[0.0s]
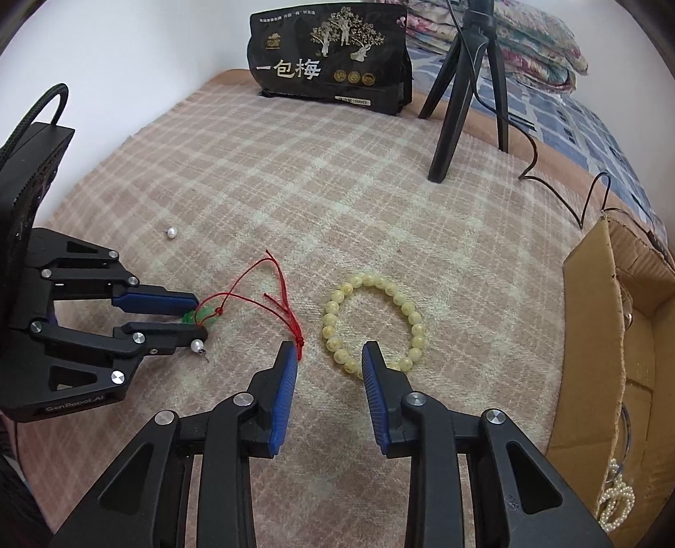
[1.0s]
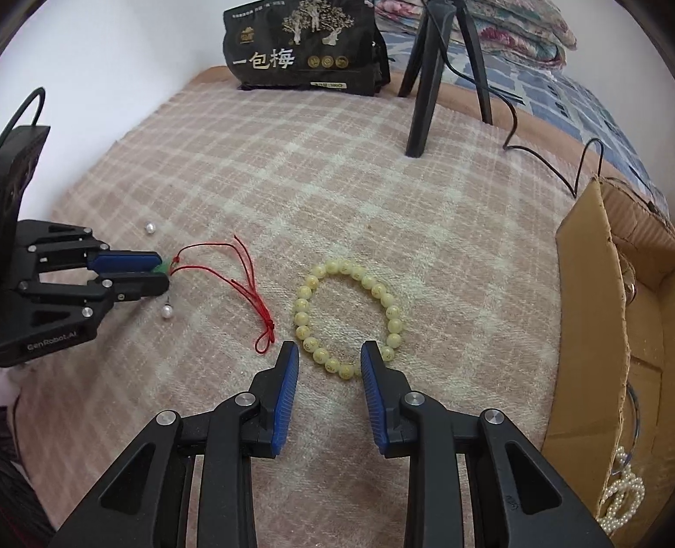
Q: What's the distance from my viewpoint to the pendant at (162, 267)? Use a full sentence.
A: Looking through the camera, the pendant at (162, 267) is about 16.4 cm away.
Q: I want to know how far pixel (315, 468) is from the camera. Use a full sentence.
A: The depth of pixel (315, 468) is 9.9 cm.
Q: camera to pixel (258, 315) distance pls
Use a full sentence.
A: The scene depth at pixel (258, 315) is 14.1 cm.
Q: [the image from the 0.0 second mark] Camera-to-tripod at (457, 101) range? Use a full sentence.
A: The tripod at (457, 101) has a depth from the camera of 18.0 cm.
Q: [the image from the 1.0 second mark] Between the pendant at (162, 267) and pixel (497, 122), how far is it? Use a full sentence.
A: The distance separating pixel (497, 122) and the pendant at (162, 267) is roughly 36.8 cm.
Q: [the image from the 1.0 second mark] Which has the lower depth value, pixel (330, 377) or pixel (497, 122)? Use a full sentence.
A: Looking at pixel (330, 377) and pixel (497, 122), the camera sits closer to pixel (330, 377).
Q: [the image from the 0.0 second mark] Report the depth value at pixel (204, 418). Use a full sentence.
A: The camera is separated from pixel (204, 418) by 6.5 cm.
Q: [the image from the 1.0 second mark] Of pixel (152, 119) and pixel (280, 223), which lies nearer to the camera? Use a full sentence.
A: Of pixel (152, 119) and pixel (280, 223), the shallower in depth is pixel (280, 223).
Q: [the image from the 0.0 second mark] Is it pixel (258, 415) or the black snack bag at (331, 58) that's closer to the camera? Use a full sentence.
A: Between pixel (258, 415) and the black snack bag at (331, 58), the one that comes first in depth is pixel (258, 415).
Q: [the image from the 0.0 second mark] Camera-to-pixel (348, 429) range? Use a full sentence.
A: Seen from the camera, pixel (348, 429) lies at a depth of 11.7 cm.
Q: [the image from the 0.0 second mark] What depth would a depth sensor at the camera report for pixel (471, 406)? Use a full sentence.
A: From where the picture was taken, pixel (471, 406) is about 11.8 cm away.
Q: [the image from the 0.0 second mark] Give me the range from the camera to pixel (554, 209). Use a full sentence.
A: The camera is separated from pixel (554, 209) by 19.7 cm.
